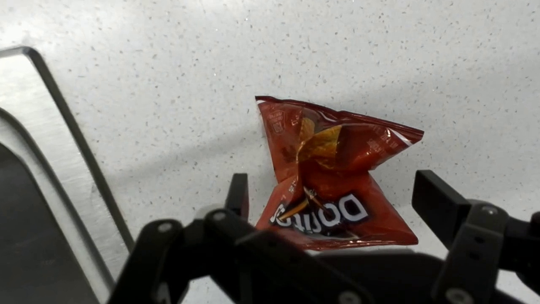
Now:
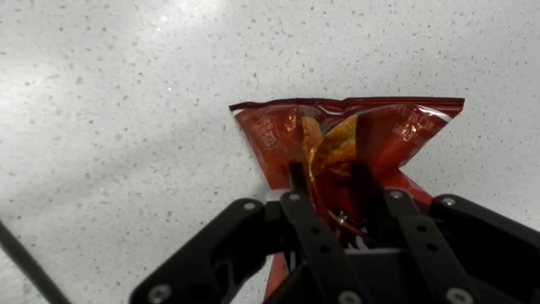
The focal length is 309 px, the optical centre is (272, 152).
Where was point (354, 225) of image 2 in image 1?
[320, 201]
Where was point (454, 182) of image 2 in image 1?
hidden
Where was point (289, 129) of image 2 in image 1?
[293, 124]
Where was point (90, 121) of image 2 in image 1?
[156, 86]
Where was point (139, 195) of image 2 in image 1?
[177, 145]
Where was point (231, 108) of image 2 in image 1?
[256, 98]
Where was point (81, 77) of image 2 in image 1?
[156, 54]
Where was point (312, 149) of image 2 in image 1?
[302, 142]
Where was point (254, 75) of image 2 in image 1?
[279, 76]
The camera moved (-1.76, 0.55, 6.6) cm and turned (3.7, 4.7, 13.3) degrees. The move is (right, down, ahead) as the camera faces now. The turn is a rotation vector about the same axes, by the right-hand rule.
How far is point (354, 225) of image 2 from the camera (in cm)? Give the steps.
In image 1: (320, 201)
Lens distortion: small
Corrected for the turn = (320, 201) rotated by (-3.7, -4.7, -13.3) degrees = (307, 211)
Shift in x = 307 - 354 = -47 px
Pixels from centre = 307 - 272 = 35 px
Depth = (focal length * move right - pixels from centre * move ahead) / shift = (309 * (-1.76) - 35 * 6.6) / (-47) = (-543.84 - 231) / (-47) = -774.84 / (-47) = 16.5 cm
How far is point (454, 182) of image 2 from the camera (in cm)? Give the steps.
In image 1: hidden, so can't triangulate
Depth by eye ≈ 27.0 cm
